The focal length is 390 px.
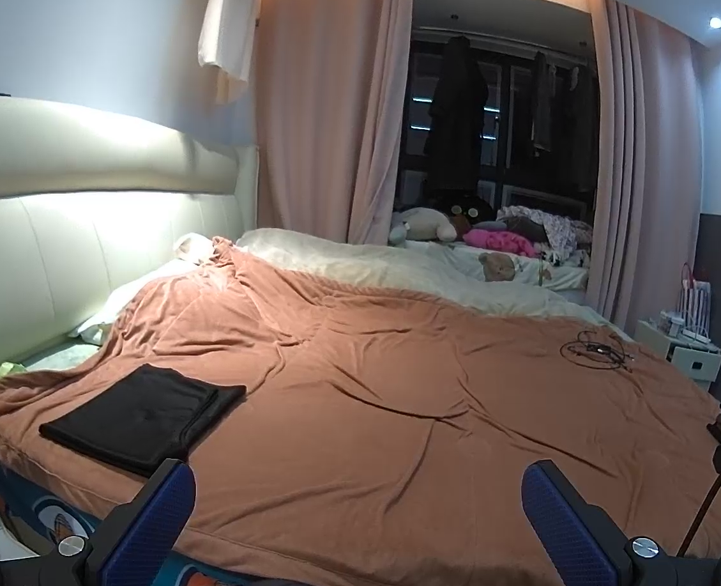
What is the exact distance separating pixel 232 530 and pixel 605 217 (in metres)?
2.084

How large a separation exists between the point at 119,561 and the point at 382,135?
1949 millimetres

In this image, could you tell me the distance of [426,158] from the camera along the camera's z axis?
2564 mm

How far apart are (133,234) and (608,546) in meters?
1.266

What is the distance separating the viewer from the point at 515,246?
2010 mm

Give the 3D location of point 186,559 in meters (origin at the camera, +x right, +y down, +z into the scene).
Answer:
(-0.231, 0.341, 0.388)

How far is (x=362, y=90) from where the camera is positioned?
187.9 centimetres

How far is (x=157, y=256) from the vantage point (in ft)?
3.782

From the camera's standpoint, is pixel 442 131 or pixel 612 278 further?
pixel 442 131

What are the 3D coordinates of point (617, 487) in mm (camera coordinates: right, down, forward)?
(397, 279, 447)

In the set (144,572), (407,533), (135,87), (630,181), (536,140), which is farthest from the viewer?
(536,140)

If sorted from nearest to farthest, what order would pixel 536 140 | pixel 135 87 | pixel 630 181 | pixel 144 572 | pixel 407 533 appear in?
pixel 144 572 < pixel 407 533 < pixel 135 87 < pixel 630 181 < pixel 536 140

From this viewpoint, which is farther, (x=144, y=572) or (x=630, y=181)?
(x=630, y=181)

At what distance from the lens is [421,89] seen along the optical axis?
271.4 centimetres

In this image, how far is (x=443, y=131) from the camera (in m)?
2.389

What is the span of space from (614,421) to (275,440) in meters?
0.671

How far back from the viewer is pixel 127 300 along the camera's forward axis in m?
0.877

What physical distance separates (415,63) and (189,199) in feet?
7.283

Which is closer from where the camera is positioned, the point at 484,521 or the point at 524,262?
the point at 484,521

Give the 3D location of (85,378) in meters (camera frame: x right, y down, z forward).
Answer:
(-0.555, 0.153, 0.633)

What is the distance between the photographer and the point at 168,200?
1280mm

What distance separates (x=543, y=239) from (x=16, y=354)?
7.525ft

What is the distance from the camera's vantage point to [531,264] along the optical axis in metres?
1.925
